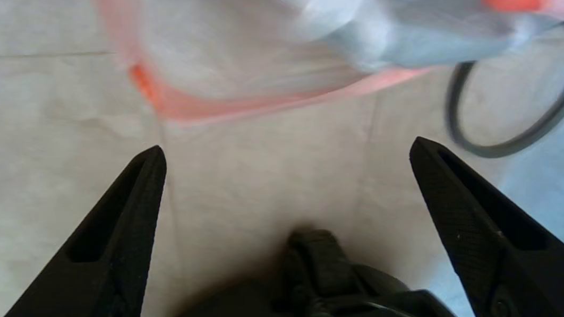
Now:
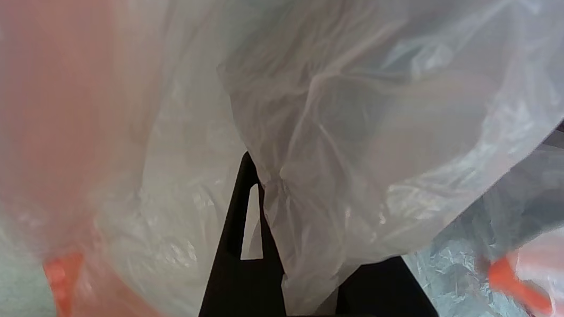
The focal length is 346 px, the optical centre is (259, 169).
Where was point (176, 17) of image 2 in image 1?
out of view
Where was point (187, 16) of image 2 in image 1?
out of view
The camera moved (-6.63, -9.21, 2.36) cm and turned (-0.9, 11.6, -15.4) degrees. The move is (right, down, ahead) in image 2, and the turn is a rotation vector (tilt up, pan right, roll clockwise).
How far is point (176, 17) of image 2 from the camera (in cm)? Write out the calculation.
Same point in image 1: out of view, so can't triangulate
Depth by eye ≈ 21.0 cm
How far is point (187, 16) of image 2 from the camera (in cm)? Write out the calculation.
Same point in image 1: out of view, so can't triangulate
Depth by eye ≈ 20.6 cm
